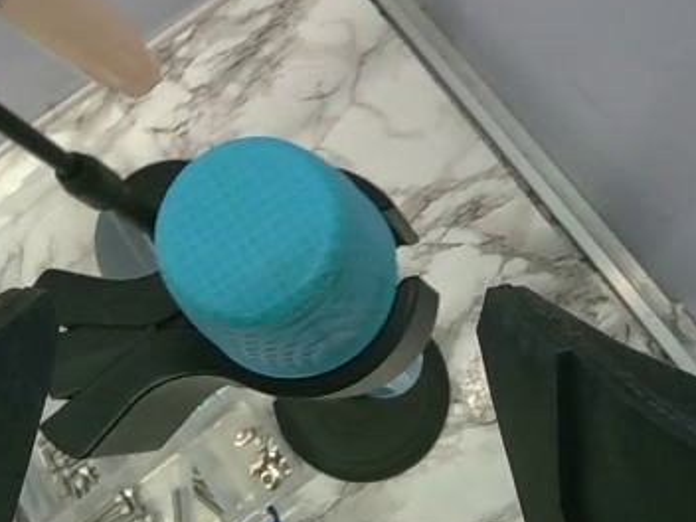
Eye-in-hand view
[INFO] range to the spot at 451,44: 54.7 cm.
[INFO] the spot at 30,424 distance from viewpoint: 12.9 cm.
[INFO] distance camera to the spot at 412,190: 52.0 cm.
[INFO] the spot at 147,196 observed depth: 51.5 cm.
[INFO] far object the spot at 663,206 vs the spot at 538,339: The spot at 663,206.
[INFO] line length the spot at 30,424 to the spot at 412,190: 40.9 cm.
[INFO] dist the spot at 311,511 to the spot at 147,196: 22.8 cm.
[INFO] the spot at 311,511 z-depth: 48.7 cm.
